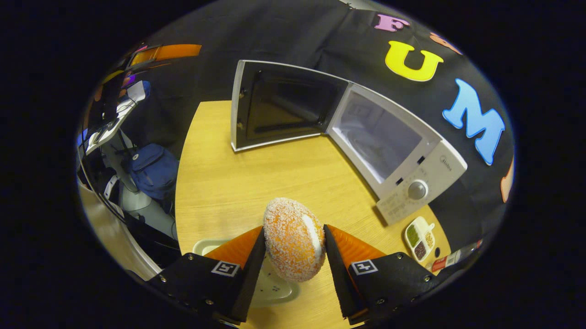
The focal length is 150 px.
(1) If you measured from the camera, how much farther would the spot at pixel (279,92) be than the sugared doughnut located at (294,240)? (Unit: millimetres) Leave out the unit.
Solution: 172
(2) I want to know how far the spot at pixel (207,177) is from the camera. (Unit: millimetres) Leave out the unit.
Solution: 274
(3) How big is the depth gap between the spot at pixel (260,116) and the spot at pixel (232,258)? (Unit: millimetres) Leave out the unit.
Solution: 227
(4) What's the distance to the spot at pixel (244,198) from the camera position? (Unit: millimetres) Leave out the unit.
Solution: 264
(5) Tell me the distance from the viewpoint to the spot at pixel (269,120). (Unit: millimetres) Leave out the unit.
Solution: 329
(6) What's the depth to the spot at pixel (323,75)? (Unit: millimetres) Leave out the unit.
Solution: 293
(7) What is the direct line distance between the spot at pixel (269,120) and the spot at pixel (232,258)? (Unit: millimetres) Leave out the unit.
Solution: 322
